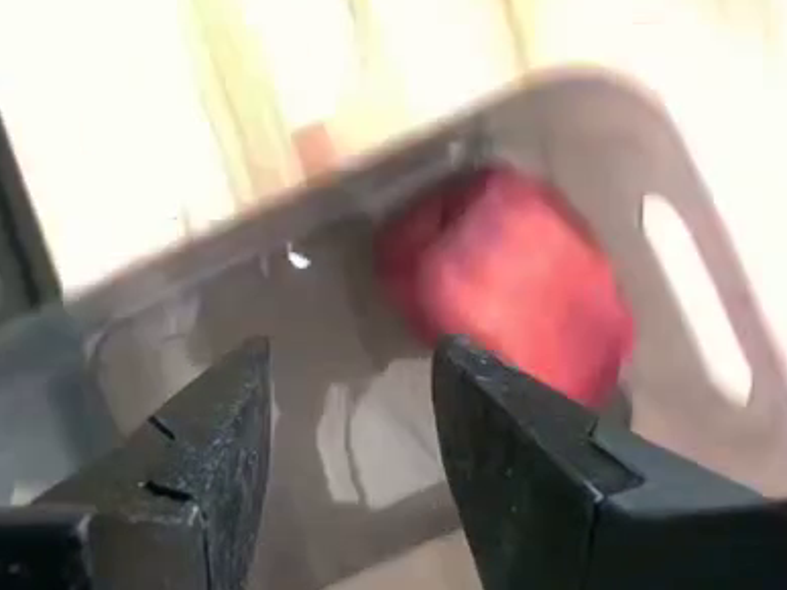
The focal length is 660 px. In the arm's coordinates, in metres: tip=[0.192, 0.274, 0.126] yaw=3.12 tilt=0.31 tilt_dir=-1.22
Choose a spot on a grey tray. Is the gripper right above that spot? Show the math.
Grey tray: pixel (304, 367)
Going straight down, the gripper lands at: (372, 285)
Gap right in the picture ≈ -0.023 m
Gap up in the picture ≈ -0.030 m
Picture right, in the arm's axes = (cos(yaw), sin(yaw)) = (cos(3.12), sin(3.12)) = (-1.000, 0.022)
Picture up, in the arm's axes = (-sin(yaw), cos(yaw)) = (-0.022, -1.000)
Move = gap right × picture right + gap up × picture up = -0.023 × (-1.000, 0.022) + (-0.030) × (-0.022, -1.000) = (0.024, 0.029) m
Target = tip + move = (0.192, 0.274) + (0.024, 0.029) = (0.216, 0.303) m
Length of the move = √(0.024² + 0.029²) = 0.038 m
Lined up (within 0.02 m)? 0.038 ≥ 0.02, so no
